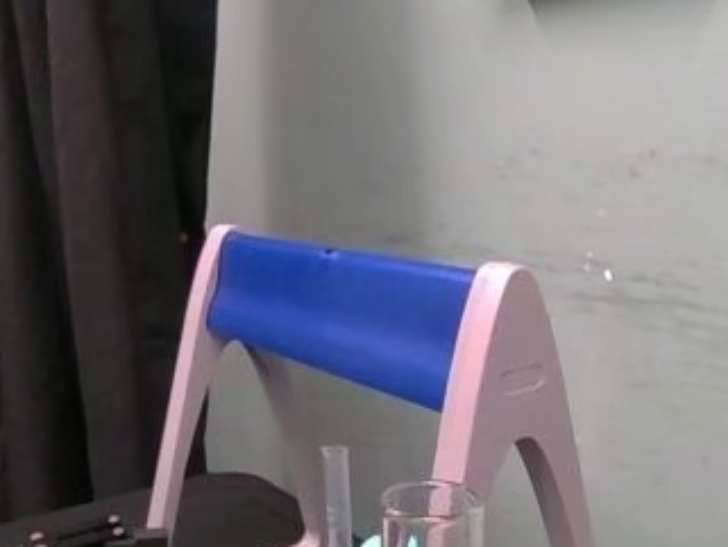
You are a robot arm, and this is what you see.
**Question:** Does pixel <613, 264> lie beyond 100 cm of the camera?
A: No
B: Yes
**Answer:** A

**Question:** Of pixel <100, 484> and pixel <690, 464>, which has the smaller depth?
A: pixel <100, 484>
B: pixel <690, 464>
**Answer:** B

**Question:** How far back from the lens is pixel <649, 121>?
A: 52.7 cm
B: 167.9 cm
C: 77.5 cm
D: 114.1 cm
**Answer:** C

